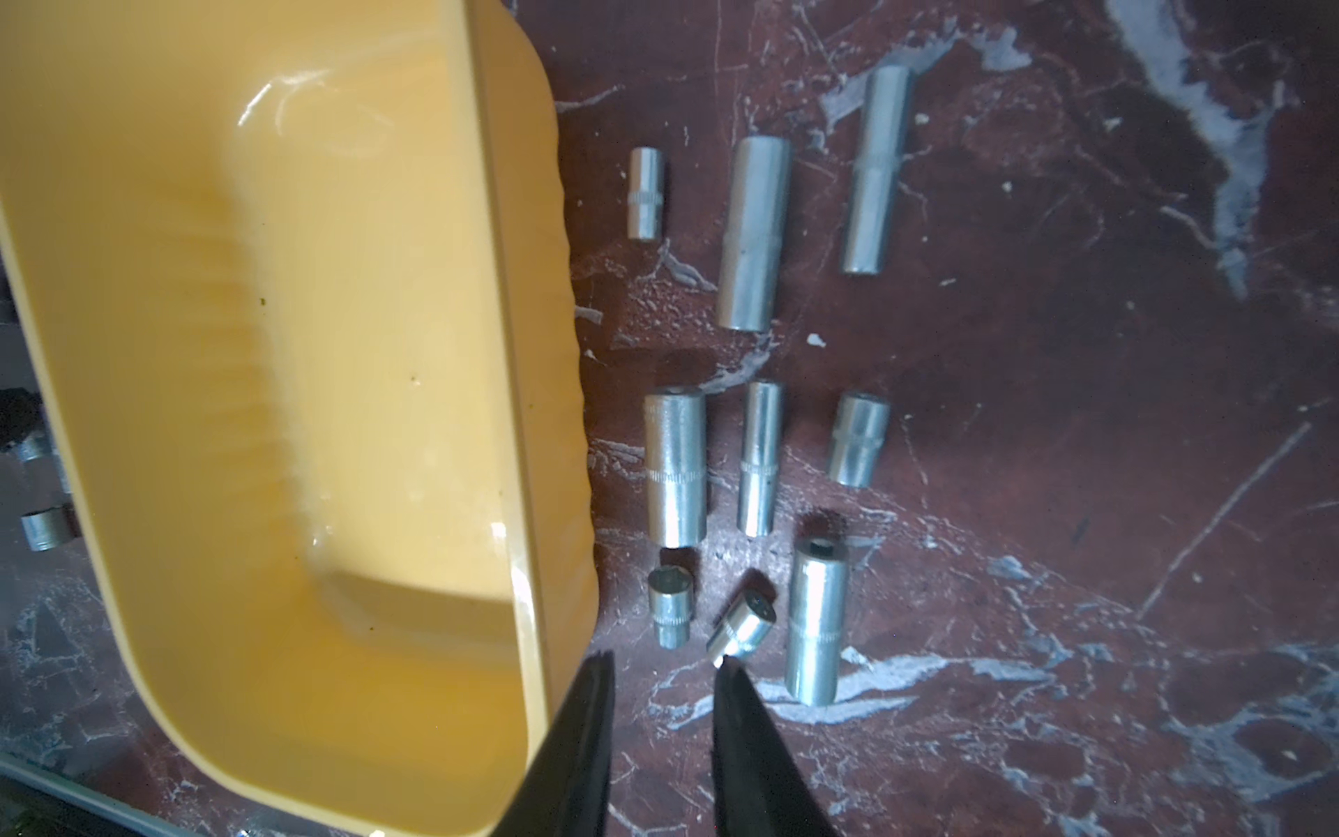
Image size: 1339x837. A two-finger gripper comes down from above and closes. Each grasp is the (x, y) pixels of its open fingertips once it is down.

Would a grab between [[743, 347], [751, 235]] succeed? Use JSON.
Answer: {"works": false, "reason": "finger_hits_object"}

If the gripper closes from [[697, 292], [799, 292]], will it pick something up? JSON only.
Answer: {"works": true}

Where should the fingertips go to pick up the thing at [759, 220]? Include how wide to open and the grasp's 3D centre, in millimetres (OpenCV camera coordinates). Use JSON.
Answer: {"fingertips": [[690, 238], [822, 249]], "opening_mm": 39, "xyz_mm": [29, -47, 141]}

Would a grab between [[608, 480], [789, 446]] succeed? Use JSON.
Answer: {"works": false, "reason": "blocked"}

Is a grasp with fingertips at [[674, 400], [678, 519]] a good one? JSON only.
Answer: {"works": false, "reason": "too_narrow"}

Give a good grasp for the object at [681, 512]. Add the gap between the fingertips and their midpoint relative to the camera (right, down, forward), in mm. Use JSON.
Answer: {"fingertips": [[621, 457], [741, 465]], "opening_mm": 41, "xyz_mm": [7, 15, 159]}

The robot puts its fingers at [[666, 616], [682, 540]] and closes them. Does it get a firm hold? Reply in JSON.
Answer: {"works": false, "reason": "finger_hits_object"}

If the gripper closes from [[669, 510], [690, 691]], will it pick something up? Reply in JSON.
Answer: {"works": false, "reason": "blocked"}

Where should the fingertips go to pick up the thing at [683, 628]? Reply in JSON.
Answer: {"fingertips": [[620, 623], [728, 567]]}

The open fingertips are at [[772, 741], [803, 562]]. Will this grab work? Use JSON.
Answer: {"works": false, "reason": "finger_hits_object"}

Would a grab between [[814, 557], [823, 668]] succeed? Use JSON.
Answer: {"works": false, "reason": "too_narrow"}

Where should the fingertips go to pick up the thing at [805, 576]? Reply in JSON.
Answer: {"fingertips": [[812, 478], [824, 735]]}

